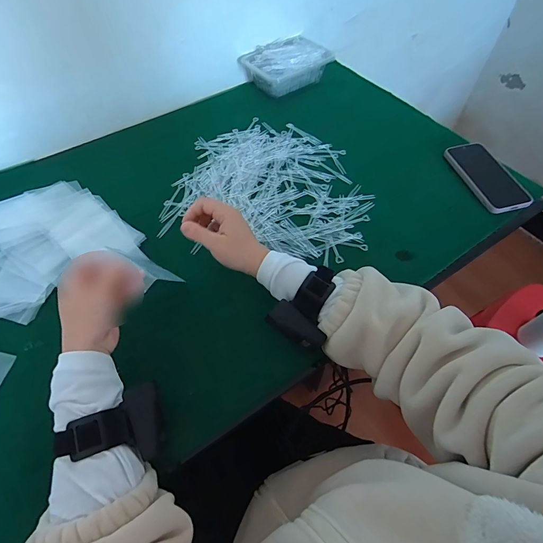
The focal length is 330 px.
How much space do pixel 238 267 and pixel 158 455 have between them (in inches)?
10.57

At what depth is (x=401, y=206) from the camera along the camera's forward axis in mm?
663

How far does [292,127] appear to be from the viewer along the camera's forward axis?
0.658m

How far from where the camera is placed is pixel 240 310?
1.771 feet

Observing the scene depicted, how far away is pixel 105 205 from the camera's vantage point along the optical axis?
553 millimetres

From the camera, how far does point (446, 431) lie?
29.6 cm

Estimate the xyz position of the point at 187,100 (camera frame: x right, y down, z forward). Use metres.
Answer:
(-0.207, -0.426, 0.824)

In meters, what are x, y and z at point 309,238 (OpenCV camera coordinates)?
(0.059, -0.051, 0.515)

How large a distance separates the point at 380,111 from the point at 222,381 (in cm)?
58.3

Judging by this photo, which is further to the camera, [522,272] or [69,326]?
[522,272]

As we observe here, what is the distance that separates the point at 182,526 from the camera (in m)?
0.311

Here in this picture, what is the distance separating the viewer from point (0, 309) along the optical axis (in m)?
0.453

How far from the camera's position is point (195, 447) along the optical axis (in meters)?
0.462

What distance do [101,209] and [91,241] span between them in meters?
0.065

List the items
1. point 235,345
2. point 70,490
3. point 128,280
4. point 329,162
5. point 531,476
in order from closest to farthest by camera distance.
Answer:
point 531,476 < point 70,490 < point 128,280 < point 235,345 < point 329,162

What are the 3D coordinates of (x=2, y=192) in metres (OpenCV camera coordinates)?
(-0.472, -0.139, 0.588)

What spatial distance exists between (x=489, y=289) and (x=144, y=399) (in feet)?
4.449

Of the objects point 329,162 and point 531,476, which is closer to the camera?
point 531,476

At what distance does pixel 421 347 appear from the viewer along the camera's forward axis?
340mm

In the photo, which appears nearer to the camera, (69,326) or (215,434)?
(69,326)

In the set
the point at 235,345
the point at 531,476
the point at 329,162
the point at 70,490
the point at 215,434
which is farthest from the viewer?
the point at 329,162

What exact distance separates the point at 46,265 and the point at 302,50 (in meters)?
0.639

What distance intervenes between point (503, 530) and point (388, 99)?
0.715m
